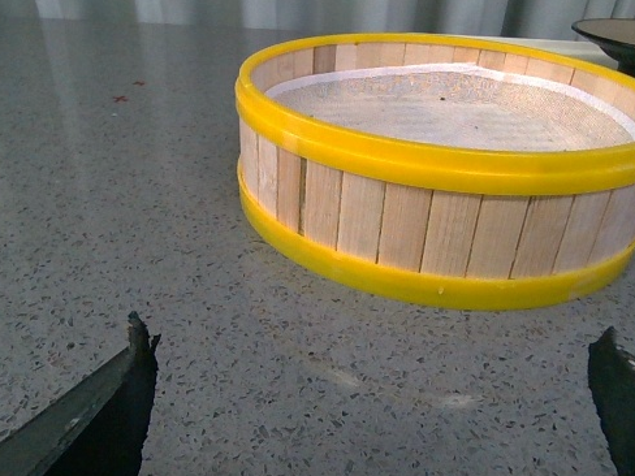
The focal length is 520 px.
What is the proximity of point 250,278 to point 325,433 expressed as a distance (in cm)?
8.6

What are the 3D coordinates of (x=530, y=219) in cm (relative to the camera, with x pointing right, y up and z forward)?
(7.9, 0.7, 19.2)

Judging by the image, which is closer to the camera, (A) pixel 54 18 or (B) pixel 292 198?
(B) pixel 292 198

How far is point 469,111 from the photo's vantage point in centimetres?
35.4

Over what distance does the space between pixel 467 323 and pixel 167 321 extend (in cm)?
11.8

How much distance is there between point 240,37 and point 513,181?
23.69 inches

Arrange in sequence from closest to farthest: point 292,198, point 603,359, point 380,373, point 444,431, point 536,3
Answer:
point 603,359 → point 444,431 → point 380,373 → point 292,198 → point 536,3

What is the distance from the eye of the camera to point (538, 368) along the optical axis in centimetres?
18.5

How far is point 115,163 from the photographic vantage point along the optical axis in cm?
32.3

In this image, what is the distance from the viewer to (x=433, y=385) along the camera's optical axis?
0.578 ft

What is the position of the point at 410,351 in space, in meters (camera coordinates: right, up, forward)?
(0.034, -0.042, 0.190)

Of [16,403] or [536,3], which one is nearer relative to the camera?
[16,403]

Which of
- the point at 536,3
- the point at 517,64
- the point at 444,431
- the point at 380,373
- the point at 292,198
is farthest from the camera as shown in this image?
the point at 536,3

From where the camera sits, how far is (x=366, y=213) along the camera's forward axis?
20.3 centimetres

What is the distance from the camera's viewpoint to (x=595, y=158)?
0.188m

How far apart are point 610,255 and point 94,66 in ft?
1.625

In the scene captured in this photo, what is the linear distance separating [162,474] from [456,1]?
0.736 metres

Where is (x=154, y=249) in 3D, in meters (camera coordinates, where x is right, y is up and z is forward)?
(-0.076, -0.005, 0.242)

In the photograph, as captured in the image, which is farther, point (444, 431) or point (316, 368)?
point (316, 368)

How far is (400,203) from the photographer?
0.195 metres

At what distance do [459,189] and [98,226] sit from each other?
0.176 metres

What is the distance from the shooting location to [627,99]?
0.945ft

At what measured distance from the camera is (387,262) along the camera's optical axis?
0.210 m
